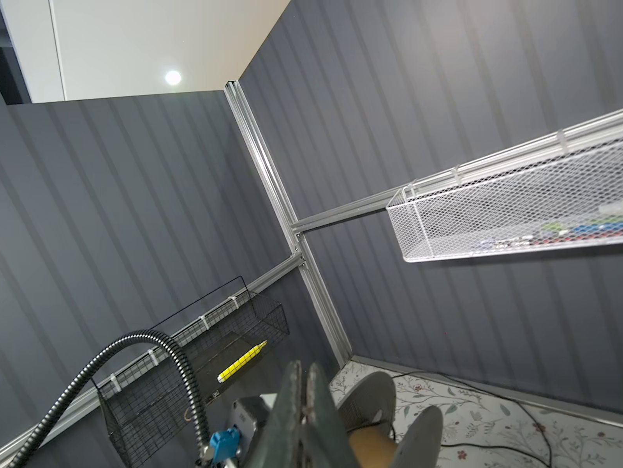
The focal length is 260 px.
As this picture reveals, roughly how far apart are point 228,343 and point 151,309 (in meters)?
0.196

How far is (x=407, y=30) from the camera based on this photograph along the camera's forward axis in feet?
1.524

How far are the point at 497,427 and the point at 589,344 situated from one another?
0.217 metres

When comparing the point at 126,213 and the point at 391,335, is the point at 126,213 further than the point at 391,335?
No

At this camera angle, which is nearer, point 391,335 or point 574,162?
point 574,162

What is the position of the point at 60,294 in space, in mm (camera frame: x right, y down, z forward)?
(-495, 111, 505)

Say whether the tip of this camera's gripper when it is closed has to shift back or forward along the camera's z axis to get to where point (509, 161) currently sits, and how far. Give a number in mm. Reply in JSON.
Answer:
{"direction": "forward", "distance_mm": 330}

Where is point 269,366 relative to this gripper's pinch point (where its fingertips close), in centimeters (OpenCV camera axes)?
(-12.2, 31.1, 67.4)

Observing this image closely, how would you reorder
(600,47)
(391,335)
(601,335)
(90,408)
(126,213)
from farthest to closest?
(391,335)
(126,213)
(90,408)
(601,335)
(600,47)

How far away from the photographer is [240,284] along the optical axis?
745 millimetres

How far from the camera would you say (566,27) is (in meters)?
0.349

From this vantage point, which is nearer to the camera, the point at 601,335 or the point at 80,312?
the point at 601,335

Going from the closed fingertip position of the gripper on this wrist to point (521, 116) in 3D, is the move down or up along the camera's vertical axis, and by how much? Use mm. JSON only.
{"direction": "up", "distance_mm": 220}

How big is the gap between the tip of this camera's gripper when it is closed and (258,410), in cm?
12.3

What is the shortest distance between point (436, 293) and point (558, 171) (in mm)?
347

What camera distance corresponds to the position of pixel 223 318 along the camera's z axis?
68.8 cm

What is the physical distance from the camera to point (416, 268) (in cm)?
64.5

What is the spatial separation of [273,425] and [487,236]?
45.0 centimetres

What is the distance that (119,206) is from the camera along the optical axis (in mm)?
589

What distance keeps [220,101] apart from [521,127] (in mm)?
759

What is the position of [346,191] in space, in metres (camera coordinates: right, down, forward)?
(0.092, -0.106, 0.699)

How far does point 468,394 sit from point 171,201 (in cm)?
82.9

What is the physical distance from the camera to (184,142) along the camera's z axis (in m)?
0.707

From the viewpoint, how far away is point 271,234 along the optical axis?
84.3cm

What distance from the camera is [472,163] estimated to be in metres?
0.470

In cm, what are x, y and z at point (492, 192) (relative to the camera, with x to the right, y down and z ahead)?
(26.0, -5.7, 38.2)

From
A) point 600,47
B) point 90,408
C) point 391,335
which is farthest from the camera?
point 391,335
